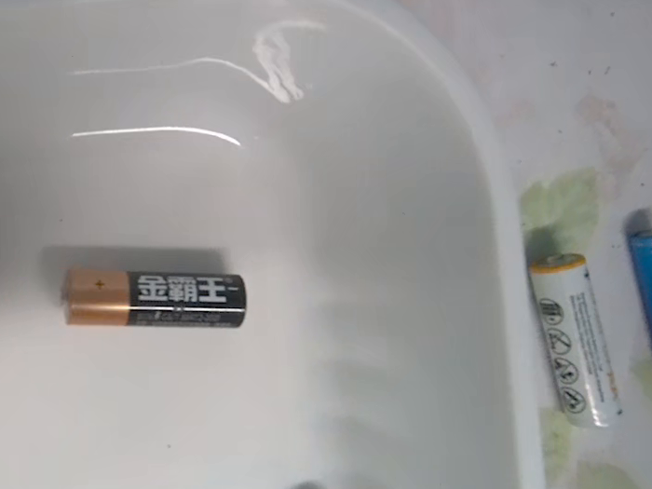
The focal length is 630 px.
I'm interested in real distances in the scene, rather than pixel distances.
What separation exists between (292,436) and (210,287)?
51mm

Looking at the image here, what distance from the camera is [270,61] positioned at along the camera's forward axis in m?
0.151

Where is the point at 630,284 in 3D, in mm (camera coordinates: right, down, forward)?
(90, 12, 248)

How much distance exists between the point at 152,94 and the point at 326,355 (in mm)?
88

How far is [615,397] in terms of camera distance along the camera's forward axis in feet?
0.761

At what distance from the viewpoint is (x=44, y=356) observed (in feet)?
0.513

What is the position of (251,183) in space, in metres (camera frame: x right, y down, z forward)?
(-0.022, -0.016, 0.184)

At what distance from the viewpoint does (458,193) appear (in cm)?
14.8

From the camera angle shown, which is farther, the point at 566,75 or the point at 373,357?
the point at 566,75

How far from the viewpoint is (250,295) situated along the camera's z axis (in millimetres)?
184

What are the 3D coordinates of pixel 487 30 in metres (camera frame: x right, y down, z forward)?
(0.044, -0.061, 0.219)

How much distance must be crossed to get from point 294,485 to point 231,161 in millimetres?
91

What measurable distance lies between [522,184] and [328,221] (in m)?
0.066

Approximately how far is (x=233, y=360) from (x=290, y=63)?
7.9cm

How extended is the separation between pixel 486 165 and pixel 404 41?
0.091 feet

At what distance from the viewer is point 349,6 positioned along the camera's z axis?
127 millimetres

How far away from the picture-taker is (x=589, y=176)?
238 mm

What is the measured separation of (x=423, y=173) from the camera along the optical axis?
15.6 centimetres

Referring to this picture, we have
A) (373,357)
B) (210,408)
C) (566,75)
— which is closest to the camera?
(210,408)

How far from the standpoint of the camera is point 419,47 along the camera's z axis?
0.137 meters

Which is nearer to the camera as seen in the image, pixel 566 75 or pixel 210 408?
pixel 210 408

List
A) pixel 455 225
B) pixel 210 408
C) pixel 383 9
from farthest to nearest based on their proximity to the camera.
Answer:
pixel 210 408 > pixel 455 225 > pixel 383 9

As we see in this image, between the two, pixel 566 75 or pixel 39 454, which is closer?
pixel 39 454
